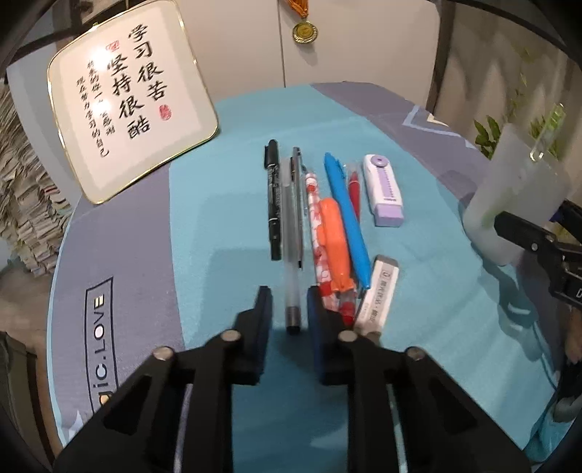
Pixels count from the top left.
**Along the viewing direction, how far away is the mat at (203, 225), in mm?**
165 mm.

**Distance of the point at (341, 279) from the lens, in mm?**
122 mm.

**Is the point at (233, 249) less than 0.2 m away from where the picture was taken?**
Yes.

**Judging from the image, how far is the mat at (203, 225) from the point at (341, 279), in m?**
0.111 m.

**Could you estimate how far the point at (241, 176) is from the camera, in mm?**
196 mm.

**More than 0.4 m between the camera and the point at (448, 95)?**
Yes.

